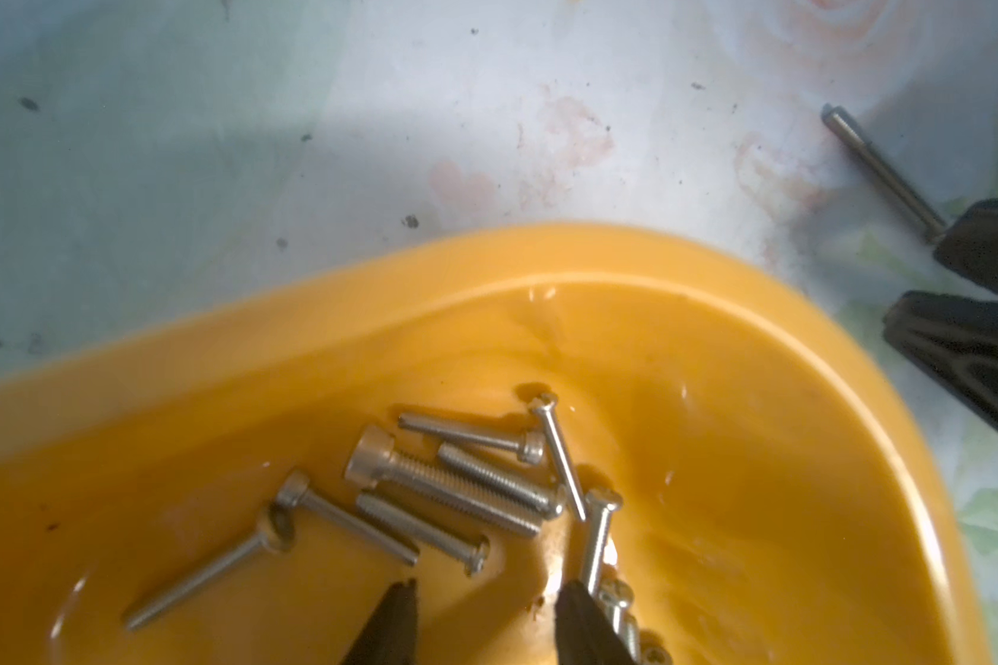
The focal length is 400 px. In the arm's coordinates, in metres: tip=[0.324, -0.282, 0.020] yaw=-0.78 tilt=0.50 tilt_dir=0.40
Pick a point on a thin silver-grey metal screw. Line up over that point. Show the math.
Thin silver-grey metal screw: pixel (468, 551)
Going straight down, the gripper lands at: (483, 579)
Gap right in the image ≈ -0.004 m
Gap up in the image ≈ 0.009 m
Image right, in the arm's axes = (cos(yaw), sin(yaw)) = (cos(-0.78), sin(-0.78)) = (0.711, -0.703)
Image up, in the arm's axes = (-sin(yaw), cos(yaw)) = (0.703, 0.711)
Move = gap right × image right + gap up × image up = -0.004 × (0.711, -0.703) + 0.009 × (0.703, 0.711) = (0.003, 0.009) m
Goal = tip + move = (0.324, -0.282) + (0.003, 0.009) = (0.327, -0.273) m
Distance to move = √(0.003² + 0.009²) = 0.009 m
Lined up already (within 0.02 m)? 0.009 < 0.02, so yes
